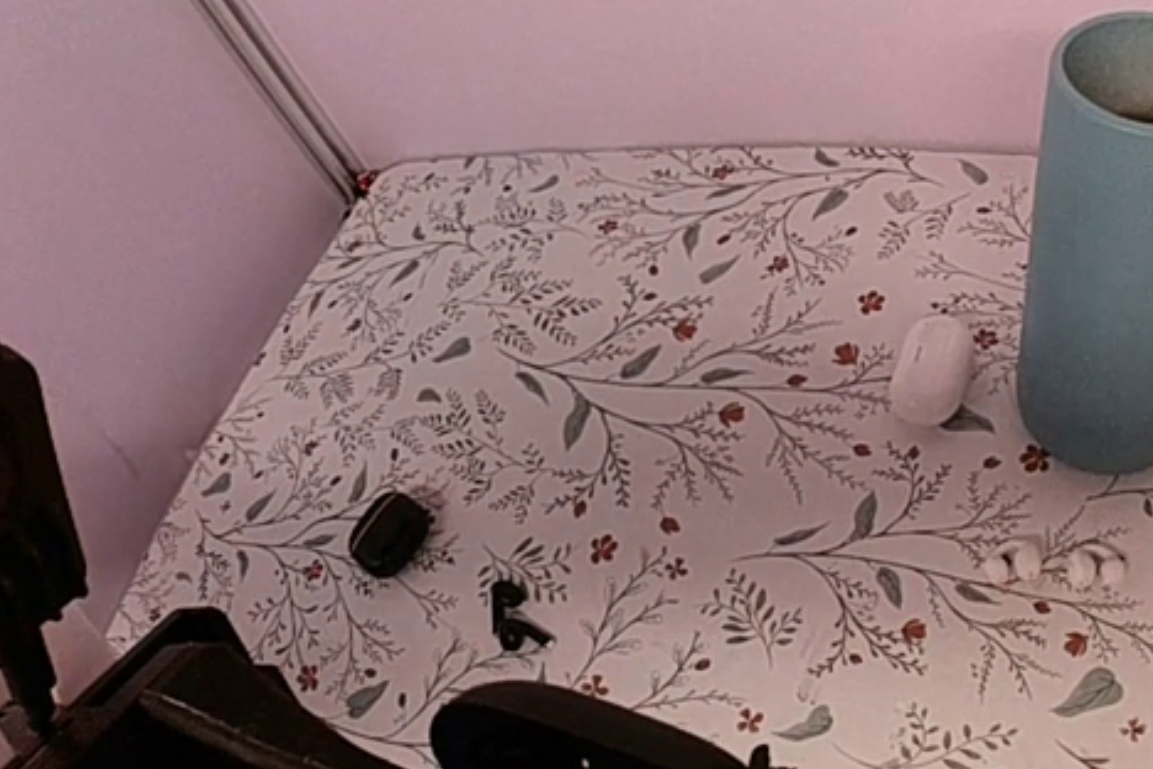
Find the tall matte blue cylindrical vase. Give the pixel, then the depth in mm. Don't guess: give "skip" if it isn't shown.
1136,232, 256 millimetres
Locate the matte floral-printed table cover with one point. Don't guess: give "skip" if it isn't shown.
693,282
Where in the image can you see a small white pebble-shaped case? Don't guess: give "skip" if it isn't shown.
932,368
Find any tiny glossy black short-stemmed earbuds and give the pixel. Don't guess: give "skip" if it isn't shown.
516,614
